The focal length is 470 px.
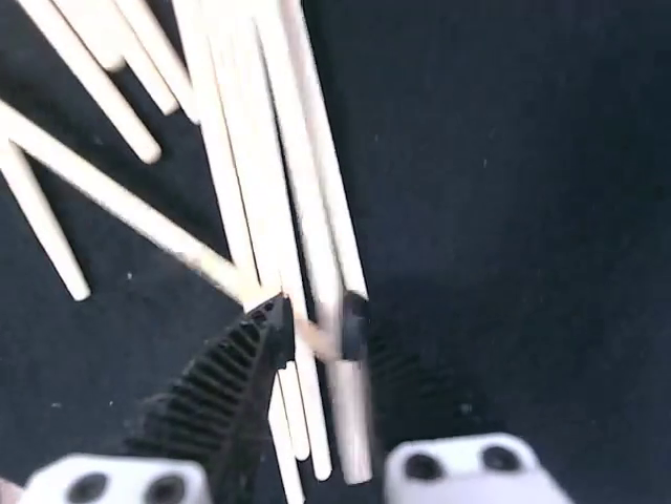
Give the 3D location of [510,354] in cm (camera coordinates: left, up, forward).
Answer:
(-5.8, -3.5, 15.4)

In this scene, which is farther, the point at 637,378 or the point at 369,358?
the point at 637,378

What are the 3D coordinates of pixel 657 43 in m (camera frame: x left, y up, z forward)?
(-0.083, 0.051, 0.120)

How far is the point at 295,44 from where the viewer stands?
0.110 meters

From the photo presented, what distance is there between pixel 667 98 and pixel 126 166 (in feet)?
0.470

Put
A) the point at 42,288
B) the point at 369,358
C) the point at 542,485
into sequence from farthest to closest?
the point at 42,288
the point at 369,358
the point at 542,485

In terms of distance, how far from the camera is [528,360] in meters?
0.156

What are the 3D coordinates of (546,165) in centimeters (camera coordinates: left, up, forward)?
(-5.9, 2.2, 13.1)

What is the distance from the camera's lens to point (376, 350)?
0.109 m

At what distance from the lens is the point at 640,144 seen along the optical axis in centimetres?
13.1

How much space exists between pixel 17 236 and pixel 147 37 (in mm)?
64

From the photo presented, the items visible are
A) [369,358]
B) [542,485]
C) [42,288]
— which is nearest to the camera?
[542,485]

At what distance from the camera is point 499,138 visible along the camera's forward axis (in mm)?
127

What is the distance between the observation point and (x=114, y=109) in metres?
0.116

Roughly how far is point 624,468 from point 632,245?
0.094 metres

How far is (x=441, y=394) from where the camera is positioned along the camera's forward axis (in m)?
0.095

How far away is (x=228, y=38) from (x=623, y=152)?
109 mm

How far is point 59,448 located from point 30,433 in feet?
0.033

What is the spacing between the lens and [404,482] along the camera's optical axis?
0.072m

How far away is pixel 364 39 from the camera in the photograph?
4.54 inches

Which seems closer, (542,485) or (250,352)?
(542,485)

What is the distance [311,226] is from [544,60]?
0.236 feet
